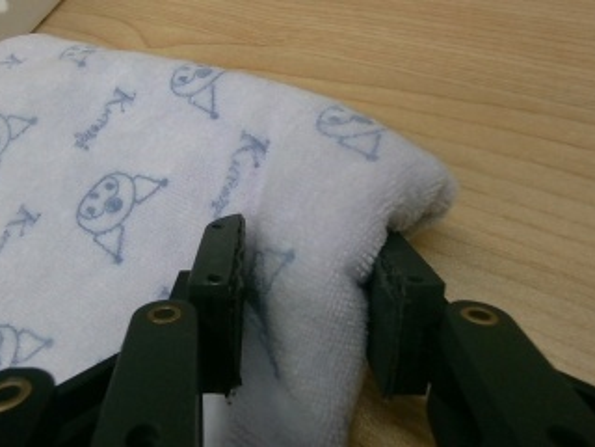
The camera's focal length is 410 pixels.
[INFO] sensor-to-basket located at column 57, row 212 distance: basket not visible
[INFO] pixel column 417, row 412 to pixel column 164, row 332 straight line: 6.7 centimeters
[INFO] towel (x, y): column 54, row 159
